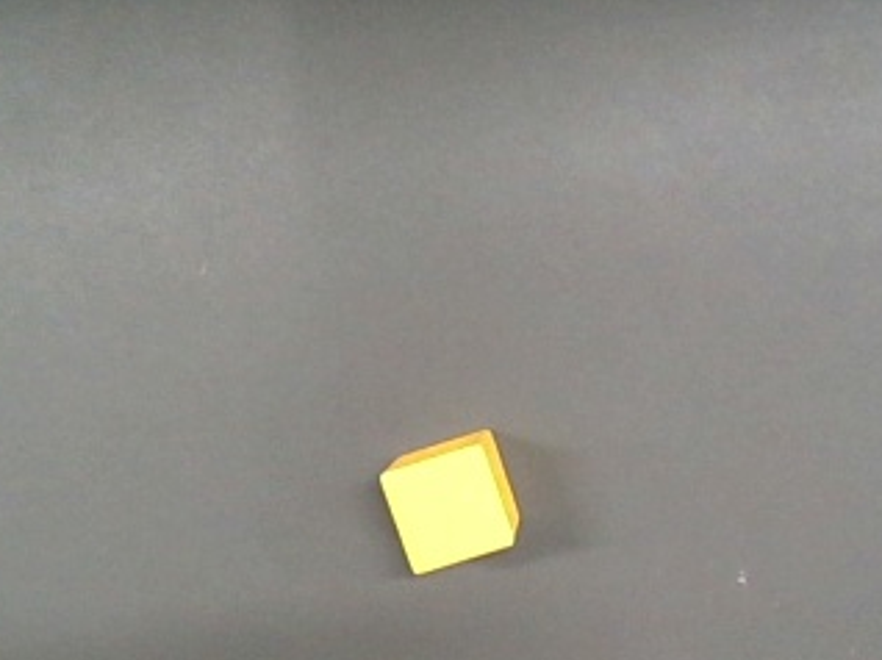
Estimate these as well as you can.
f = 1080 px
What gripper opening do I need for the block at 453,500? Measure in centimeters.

About 5.6 cm.

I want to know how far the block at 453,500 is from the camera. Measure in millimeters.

About 495 mm.

